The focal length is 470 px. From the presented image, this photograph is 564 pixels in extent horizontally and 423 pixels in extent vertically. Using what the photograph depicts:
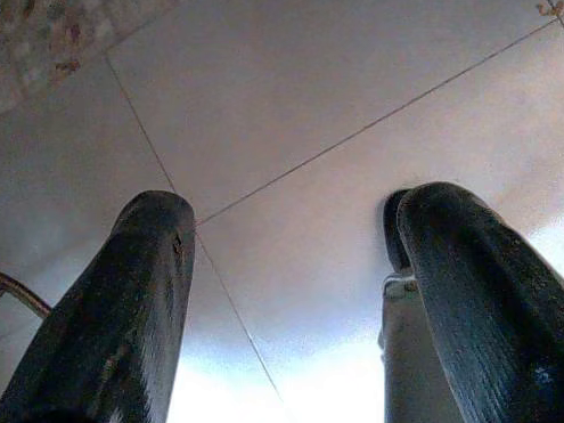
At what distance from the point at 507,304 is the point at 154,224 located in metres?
0.06

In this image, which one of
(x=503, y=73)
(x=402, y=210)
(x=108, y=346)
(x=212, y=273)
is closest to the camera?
(x=108, y=346)

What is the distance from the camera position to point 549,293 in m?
0.07

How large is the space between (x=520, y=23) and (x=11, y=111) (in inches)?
32.42

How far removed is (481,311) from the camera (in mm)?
70

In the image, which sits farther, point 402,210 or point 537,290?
point 402,210

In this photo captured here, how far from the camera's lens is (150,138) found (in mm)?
727

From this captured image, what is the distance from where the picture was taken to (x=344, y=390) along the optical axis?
0.68 meters

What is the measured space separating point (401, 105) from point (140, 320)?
60.7 centimetres

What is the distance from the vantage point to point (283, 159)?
26.29 inches

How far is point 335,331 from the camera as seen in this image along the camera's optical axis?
672 millimetres

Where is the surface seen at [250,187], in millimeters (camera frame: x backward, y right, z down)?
(-686, -48, -36)

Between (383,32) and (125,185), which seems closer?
(383,32)

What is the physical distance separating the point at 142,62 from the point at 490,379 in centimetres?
74.4

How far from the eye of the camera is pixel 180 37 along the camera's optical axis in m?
0.69

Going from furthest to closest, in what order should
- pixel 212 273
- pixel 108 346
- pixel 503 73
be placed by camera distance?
pixel 212 273 > pixel 503 73 > pixel 108 346

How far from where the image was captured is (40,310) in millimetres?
707

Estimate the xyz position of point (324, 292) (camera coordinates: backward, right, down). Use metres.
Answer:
(-0.670, 0.059, 0.115)

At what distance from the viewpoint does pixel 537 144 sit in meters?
0.59

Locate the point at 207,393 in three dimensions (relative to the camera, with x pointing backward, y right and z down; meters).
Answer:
(-0.750, -0.119, 0.291)

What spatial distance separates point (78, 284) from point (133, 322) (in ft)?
0.04
